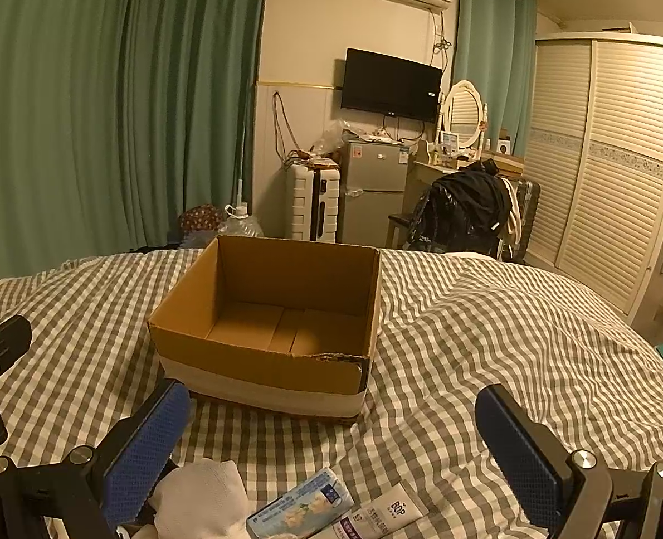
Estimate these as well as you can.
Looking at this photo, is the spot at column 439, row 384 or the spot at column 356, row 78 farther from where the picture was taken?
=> the spot at column 356, row 78
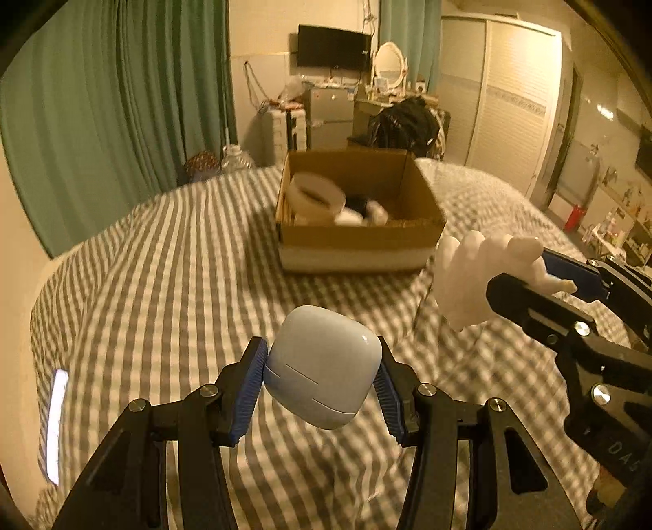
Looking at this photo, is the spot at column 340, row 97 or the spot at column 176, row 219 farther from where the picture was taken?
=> the spot at column 340, row 97
